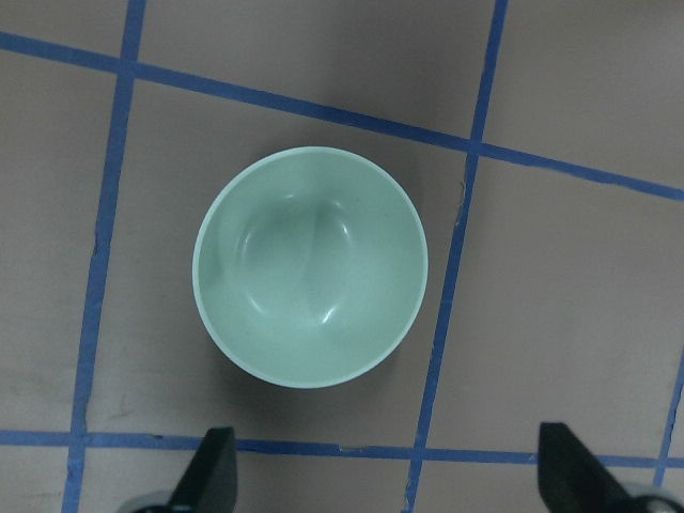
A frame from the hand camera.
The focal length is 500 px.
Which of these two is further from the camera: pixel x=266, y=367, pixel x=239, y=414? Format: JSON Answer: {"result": "pixel x=239, y=414"}
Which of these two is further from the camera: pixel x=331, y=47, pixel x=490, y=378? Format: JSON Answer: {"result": "pixel x=490, y=378"}
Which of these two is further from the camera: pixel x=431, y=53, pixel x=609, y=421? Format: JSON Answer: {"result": "pixel x=609, y=421"}
